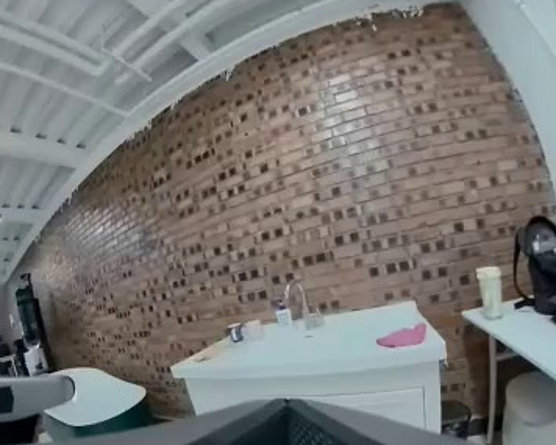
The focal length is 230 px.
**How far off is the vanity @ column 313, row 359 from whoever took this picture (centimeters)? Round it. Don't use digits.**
sixty-four centimetres

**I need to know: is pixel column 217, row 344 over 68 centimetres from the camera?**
yep

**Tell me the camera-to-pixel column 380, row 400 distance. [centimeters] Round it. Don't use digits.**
fifty-five centimetres

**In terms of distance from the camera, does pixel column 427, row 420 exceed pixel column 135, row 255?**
nope

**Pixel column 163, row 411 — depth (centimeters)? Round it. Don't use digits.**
one hundred forty-four centimetres

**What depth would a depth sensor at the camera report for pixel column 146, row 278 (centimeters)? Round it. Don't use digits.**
one hundred fifty-eight centimetres

